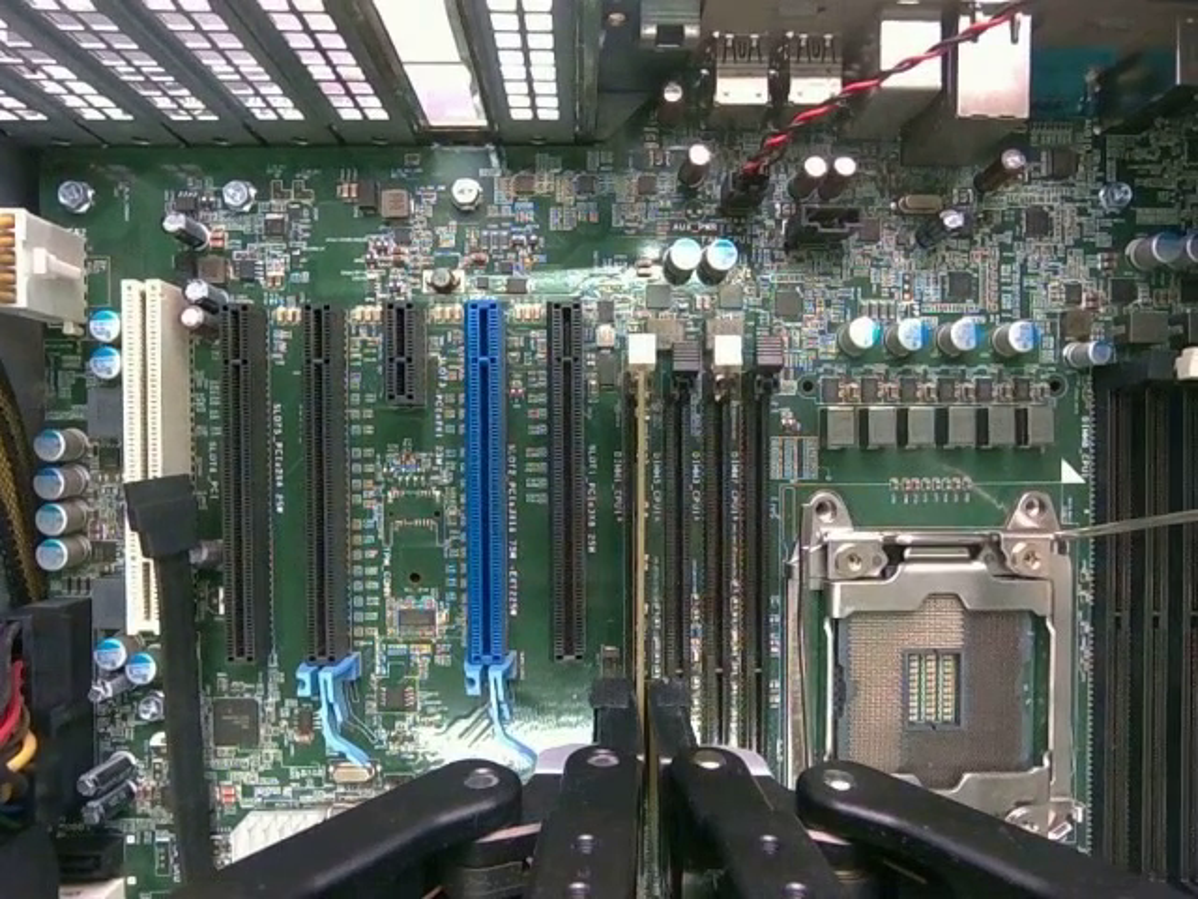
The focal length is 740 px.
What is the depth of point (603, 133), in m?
0.190
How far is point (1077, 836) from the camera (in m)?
0.193
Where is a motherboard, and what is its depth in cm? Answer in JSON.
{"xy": [526, 422], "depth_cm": 19.1}
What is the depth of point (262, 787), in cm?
19.2
